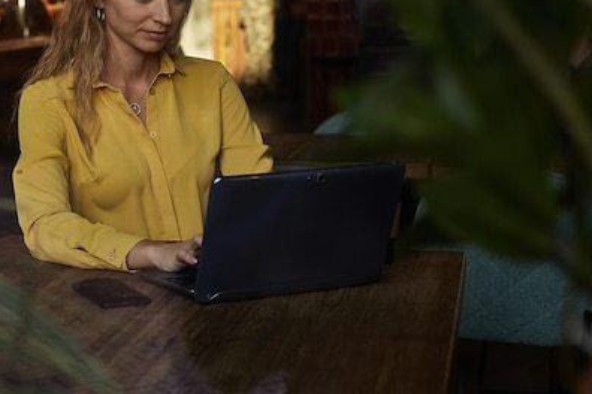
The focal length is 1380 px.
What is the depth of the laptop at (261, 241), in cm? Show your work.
Opposite edges: (148, 274), (390, 244)
Physical size ≈ 36.1 cm
Size in the image = √((390 − 148)² + (274 − 244)²) = 244 px
Distance from the camera = focal length × physical size / size in the image = 1380 × 36.1 / 244 = 204.2 cm
